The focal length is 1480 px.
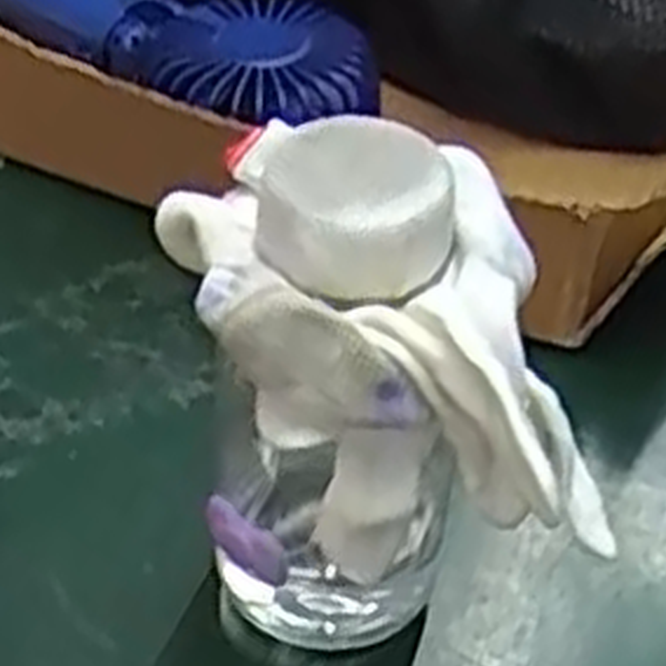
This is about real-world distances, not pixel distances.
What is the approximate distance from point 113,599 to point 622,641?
0.144m

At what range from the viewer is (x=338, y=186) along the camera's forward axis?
0.319 meters

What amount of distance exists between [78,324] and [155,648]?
12.9 centimetres

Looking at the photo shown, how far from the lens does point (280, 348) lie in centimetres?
31.5

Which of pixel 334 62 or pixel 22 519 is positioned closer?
pixel 22 519

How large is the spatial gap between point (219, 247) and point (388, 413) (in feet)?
0.182

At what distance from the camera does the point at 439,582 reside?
0.424 m

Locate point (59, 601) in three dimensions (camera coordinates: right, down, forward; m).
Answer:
(-0.077, 0.076, 0.412)

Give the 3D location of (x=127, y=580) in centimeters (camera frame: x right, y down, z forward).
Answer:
(-5.8, 7.0, 41.6)

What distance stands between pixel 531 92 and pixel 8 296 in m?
0.203

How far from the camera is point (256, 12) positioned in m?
0.539

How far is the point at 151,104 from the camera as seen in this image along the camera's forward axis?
1.601ft

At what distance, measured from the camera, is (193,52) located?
1.766 feet

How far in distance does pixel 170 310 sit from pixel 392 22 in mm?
152

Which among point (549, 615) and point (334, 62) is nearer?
point (549, 615)

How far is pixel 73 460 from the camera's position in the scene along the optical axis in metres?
0.453

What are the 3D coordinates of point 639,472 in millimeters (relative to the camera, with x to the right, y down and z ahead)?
(97, 44, 469)

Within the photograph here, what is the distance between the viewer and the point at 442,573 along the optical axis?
42.4 cm

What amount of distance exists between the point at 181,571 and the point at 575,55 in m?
0.246

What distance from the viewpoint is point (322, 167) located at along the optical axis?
0.324 meters
